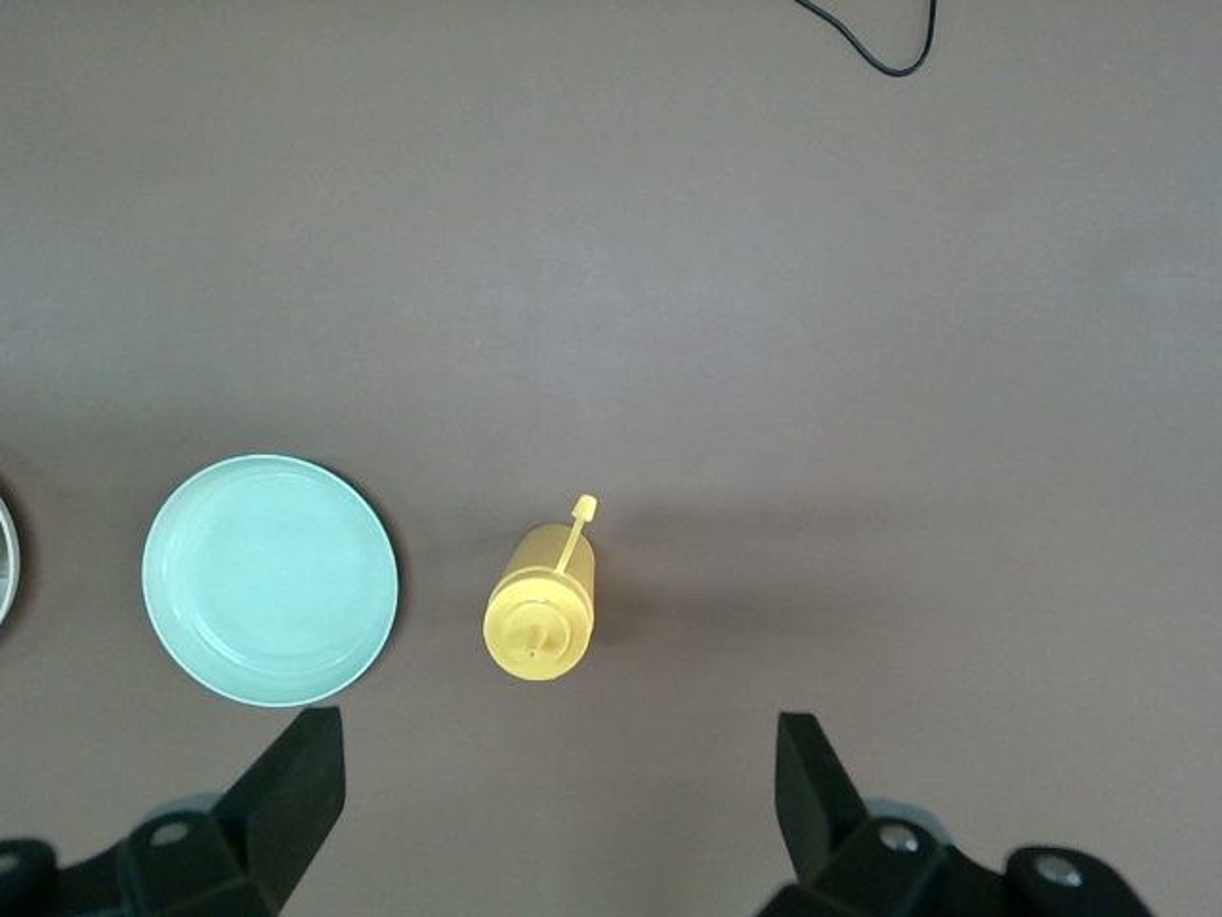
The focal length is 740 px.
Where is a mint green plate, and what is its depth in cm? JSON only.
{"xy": [270, 558], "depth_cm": 57.9}
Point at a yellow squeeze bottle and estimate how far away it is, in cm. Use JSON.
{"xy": [541, 606], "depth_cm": 41.3}
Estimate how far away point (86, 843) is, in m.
0.61
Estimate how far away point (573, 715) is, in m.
0.60
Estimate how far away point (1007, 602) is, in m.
0.59
